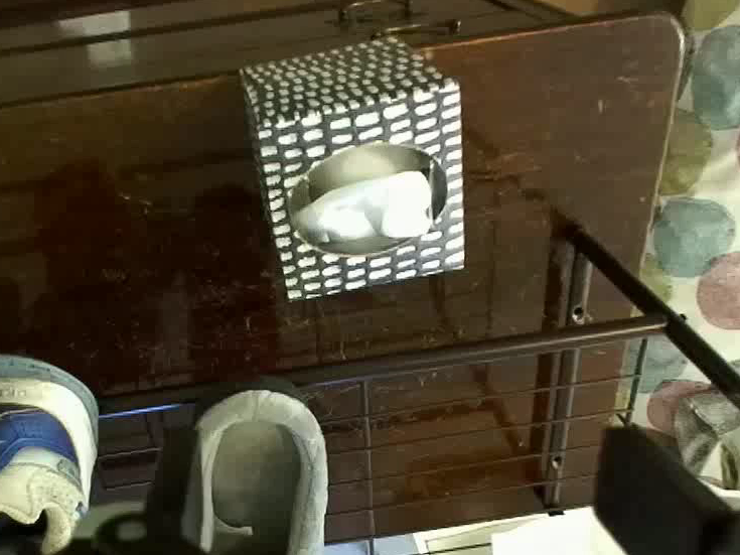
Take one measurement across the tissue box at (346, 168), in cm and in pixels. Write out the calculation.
True size: about 11.5 cm
Edge pixels: (262, 185), (461, 145)
Apparent size = sqrt((461 - 262)^2 + (185 - 145)^2) = 203 px
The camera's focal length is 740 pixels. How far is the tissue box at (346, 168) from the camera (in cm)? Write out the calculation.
Distance = focal length * true size / apparent size = 740 * 11.5 / 203 = 41.9 cm
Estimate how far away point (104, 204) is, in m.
0.554
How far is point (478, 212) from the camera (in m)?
0.585
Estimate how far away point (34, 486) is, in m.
0.382
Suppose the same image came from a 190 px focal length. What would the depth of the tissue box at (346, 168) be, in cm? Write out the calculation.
Distance = focal length * true size / apparent size = 190 * 11.5 / 203 = 10.8 cm
